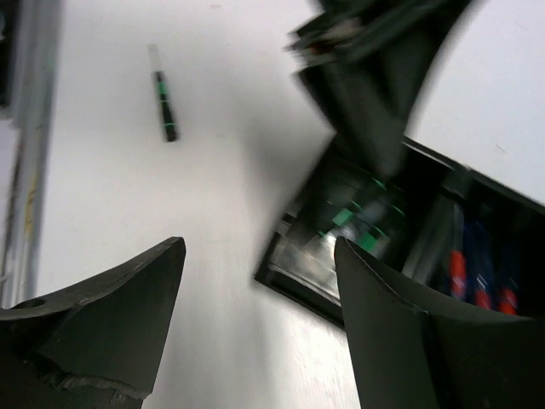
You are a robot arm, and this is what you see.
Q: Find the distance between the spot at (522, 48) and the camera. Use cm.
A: 43.3cm
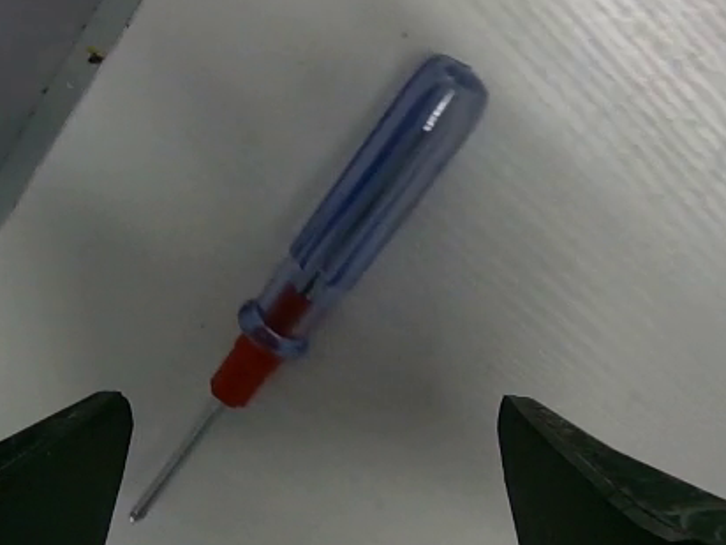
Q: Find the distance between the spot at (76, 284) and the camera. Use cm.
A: 19.4cm
